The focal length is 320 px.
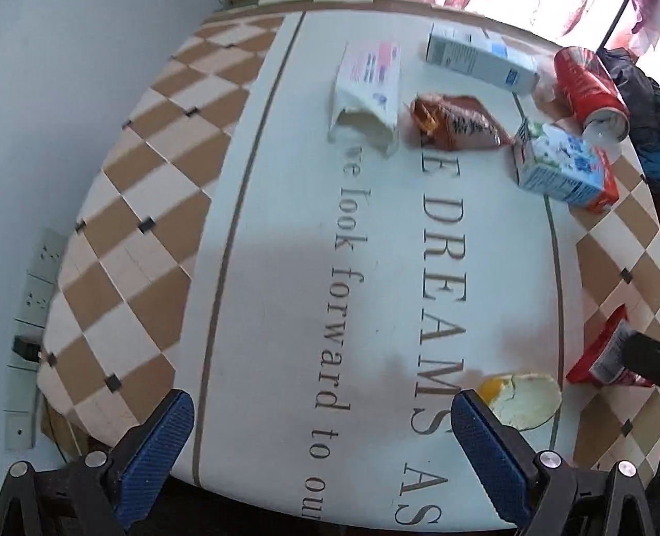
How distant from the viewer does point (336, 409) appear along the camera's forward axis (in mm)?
164

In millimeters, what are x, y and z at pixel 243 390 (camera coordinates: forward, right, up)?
(170, -50, -70)

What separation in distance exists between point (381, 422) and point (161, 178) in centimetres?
24.0

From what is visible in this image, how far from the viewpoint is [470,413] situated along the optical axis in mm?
91

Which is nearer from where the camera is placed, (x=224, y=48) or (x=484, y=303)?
(x=484, y=303)

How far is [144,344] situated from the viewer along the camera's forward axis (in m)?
0.183

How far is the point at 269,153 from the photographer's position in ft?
0.739

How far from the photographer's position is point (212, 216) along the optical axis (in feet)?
0.691

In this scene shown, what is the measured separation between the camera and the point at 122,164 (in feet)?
0.790

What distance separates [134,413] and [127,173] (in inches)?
7.96

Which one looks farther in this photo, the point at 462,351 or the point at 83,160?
the point at 83,160

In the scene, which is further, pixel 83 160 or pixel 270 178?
pixel 83 160

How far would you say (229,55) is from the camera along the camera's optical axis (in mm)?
283

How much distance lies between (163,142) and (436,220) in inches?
9.32

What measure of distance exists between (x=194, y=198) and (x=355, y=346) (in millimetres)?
156

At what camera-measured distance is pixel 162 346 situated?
0.182 m

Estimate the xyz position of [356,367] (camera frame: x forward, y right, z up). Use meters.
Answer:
(0.171, 0.015, -0.055)

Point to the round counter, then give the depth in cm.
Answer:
(267, 270), 19.4 cm
